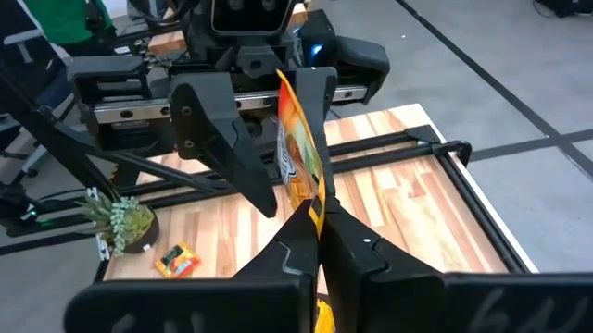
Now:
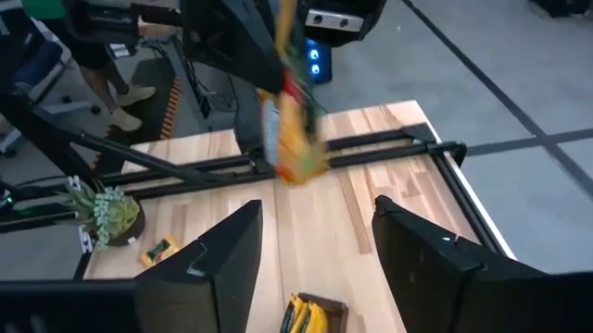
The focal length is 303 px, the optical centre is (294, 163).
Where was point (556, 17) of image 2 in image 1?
[563, 16]
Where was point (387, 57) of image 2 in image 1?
[393, 65]
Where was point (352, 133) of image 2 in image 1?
[357, 137]
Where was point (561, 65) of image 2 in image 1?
[572, 64]
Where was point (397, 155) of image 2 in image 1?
[402, 157]
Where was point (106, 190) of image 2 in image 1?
[122, 199]
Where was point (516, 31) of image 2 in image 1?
[522, 33]
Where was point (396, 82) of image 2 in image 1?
[402, 89]
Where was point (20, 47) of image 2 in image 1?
[42, 73]
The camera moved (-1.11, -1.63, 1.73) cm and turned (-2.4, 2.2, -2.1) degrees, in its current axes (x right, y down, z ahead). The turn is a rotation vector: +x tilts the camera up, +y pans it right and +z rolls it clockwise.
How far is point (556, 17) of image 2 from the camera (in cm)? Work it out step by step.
In image 1: (563, 16)
Lens distortion: small
With the camera's turn undone = (563, 16) rotated by (2.4, -2.2, 2.1) degrees = (553, 15)
Parallax in x = 553 - 556 = -3 px, too small to triangulate
Depth: about 268.3 cm
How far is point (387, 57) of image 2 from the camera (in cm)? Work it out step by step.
In image 1: (393, 65)
Lens distortion: small
With the camera's turn undone = (393, 65) rotated by (2.4, -2.2, 2.1) degrees = (385, 56)
Parallax in x = 385 - 387 = -2 px, too small to triangulate
Depth: about 254.5 cm
